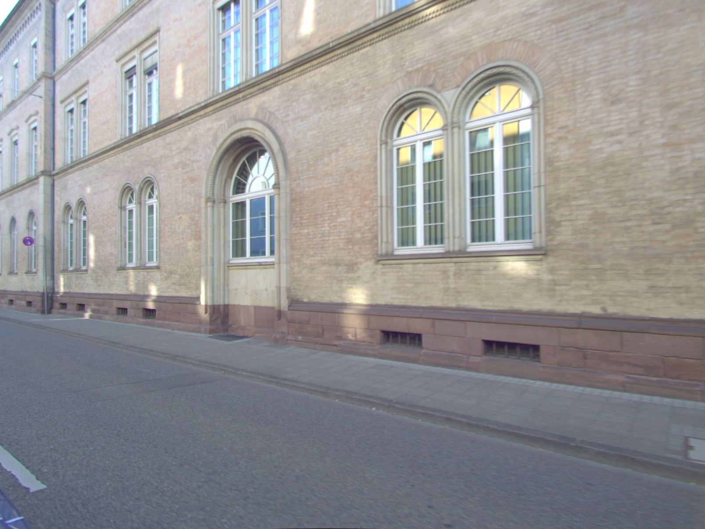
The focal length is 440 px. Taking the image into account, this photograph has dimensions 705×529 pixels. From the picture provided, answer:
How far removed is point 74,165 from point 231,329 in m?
11.1

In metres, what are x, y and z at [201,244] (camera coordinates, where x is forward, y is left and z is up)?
(11.54, 4.05, 0.53)

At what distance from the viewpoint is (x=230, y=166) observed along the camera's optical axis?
36.7 ft

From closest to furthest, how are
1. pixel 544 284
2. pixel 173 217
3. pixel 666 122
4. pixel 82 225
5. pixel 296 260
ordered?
pixel 666 122 → pixel 544 284 → pixel 296 260 → pixel 173 217 → pixel 82 225

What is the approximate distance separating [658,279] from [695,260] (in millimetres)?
416

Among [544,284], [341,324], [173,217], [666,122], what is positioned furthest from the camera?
[173,217]

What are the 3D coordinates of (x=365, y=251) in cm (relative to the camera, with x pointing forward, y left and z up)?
(818, -23, 23)

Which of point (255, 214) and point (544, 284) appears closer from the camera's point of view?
point (544, 284)

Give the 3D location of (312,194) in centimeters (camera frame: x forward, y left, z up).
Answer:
(902, 84, 140)

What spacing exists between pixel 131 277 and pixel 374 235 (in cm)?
959

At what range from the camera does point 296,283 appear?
30.5ft

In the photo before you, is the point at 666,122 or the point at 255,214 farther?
the point at 255,214

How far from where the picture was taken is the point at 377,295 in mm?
8016

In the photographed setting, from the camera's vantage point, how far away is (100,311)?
1516cm

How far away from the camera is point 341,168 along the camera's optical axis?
856 centimetres

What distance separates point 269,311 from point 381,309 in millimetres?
3621

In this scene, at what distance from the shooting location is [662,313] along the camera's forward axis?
551 centimetres

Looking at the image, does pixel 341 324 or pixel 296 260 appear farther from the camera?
pixel 296 260

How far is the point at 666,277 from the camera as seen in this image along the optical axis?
18.0ft

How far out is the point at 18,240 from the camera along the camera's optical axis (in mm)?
20526

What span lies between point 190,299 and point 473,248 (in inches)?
311

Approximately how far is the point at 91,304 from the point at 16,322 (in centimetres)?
286

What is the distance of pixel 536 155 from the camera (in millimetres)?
7034
